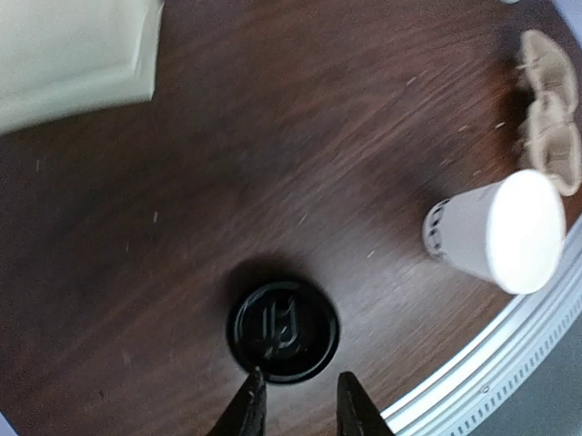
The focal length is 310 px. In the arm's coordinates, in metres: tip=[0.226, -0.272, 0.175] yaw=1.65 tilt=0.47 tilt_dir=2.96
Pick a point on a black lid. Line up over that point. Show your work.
Black lid: pixel (284, 326)
Where the gripper would land: (278, 297)
Offset right in the image ≈ 0.004 m
Offset up in the image ≈ -0.025 m
Image right, in the arm's axes = (cos(yaw), sin(yaw)) = (cos(1.65), sin(1.65)) = (-0.079, 0.997)
Image up, in the arm's axes = (-sin(yaw), cos(yaw)) = (-0.997, -0.079)
Move = offset right × image right + offset up × image up = 0.004 × (-0.079, 0.997) + (-0.025) × (-0.997, -0.079) = (0.025, 0.006) m
New position = tip + move = (0.226, -0.272) + (0.025, 0.006) = (0.251, -0.266) m
Distance to move = √(0.025² + 0.006²) = 0.026 m
Already lined up (within 0.02 m)? 0.026 ≥ 0.02, so no
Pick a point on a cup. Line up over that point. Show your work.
Cup: pixel (500, 232)
Where the gripper would land: (278, 297)
Offset right in the image ≈ 0.139 m
Offset up in the image ≈ 0.052 m
Image right, in the arm's axes = (cos(yaw), sin(yaw)) = (cos(1.65), sin(1.65)) = (-0.079, 0.997)
Image up, in the arm's axes = (-sin(yaw), cos(yaw)) = (-0.997, -0.079)
Move = offset right × image right + offset up × image up = 0.139 × (-0.079, 0.997) + 0.052 × (-0.997, -0.079) = (-0.063, 0.134) m
New position = tip + move = (0.226, -0.272) + (-0.063, 0.134) = (0.163, -0.138) m
Distance to move = √((-0.063)² + 0.134²) = 0.148 m
Already lined up (within 0.02 m)? 0.148 ≥ 0.02, so no
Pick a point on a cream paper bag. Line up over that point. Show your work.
Cream paper bag: pixel (75, 56)
Where the gripper would land: (278, 297)
Offset right in the image ≈ -0.152 m
Offset up in the image ≈ 0.175 m
Image right, in the arm's axes = (cos(yaw), sin(yaw)) = (cos(1.65), sin(1.65)) = (-0.079, 0.997)
Image up, in the arm's axes = (-sin(yaw), cos(yaw)) = (-0.997, -0.079)
Move = offset right × image right + offset up × image up = -0.152 × (-0.079, 0.997) + 0.175 × (-0.997, -0.079) = (-0.162, -0.165) m
New position = tip + move = (0.226, -0.272) + (-0.162, -0.165) = (0.064, -0.437) m
Distance to move = √((-0.162)² + (-0.165)²) = 0.231 m
Already lined up (within 0.02 m)? 0.231 ≥ 0.02, so no
